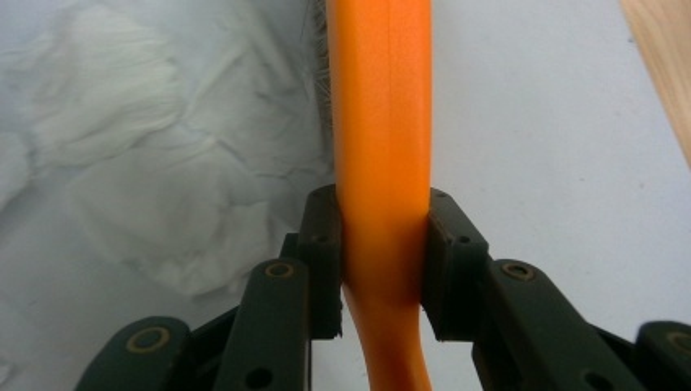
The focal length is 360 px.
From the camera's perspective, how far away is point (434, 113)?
0.161m

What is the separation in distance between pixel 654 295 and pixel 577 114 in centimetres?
13.8

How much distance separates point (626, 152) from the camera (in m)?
0.205

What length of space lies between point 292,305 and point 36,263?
0.370ft

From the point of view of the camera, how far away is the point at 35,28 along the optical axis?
0.370 ft

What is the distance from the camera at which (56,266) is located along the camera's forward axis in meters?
0.122

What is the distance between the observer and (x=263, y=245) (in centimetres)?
14.1

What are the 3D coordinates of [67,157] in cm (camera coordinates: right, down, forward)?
(-9.2, -1.3, 11.7)

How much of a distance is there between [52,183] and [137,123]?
0.112 ft

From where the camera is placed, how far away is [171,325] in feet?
0.197

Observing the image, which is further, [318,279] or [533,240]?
[533,240]

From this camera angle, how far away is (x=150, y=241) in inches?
4.98

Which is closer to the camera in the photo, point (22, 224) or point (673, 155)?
point (22, 224)

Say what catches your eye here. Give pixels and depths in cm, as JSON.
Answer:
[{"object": "orange brush", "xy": [383, 123], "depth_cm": 8.1}, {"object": "crumpled white paper", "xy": [147, 163], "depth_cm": 12.2}, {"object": "wooden strip", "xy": [660, 65], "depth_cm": 23.3}]

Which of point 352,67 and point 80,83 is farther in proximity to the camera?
point 80,83

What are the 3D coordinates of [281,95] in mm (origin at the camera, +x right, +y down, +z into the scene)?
(-25, -38, 136)

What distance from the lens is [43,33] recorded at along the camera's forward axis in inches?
4.46

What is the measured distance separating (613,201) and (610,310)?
68mm
